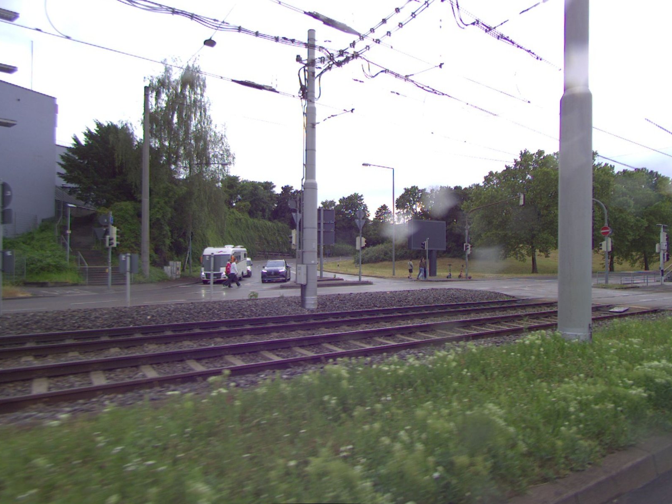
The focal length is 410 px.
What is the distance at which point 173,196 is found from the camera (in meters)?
35.0

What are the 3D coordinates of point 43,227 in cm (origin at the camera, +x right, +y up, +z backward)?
(-2610, 206, -3598)

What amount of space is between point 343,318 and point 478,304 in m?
5.64

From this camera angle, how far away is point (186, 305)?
1094cm

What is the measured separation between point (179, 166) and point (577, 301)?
33.8m

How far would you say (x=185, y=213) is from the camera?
35.1 metres

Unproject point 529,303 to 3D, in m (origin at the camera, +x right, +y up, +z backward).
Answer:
(6.80, -1.75, -14.82)

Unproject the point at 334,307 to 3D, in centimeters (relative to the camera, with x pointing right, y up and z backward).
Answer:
(-4, -161, -1240)

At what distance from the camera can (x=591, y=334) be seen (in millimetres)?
6159

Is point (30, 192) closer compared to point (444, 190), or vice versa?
point (30, 192)

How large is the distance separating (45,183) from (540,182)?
55398mm

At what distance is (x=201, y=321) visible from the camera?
10.0m

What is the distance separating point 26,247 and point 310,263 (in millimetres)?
25444

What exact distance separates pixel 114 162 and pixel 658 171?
86359mm

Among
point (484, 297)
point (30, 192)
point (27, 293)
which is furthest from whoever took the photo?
point (30, 192)

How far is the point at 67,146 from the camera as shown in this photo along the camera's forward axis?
36534 millimetres

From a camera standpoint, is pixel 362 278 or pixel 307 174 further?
pixel 362 278

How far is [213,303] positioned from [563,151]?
8985mm

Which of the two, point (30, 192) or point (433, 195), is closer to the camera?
point (30, 192)

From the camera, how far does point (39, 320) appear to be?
8.72 m

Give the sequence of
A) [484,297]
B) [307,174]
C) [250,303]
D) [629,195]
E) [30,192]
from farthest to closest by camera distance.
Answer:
[629,195], [30,192], [484,297], [307,174], [250,303]

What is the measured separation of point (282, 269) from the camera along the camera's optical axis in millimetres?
31681

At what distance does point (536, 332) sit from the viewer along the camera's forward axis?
5.61m
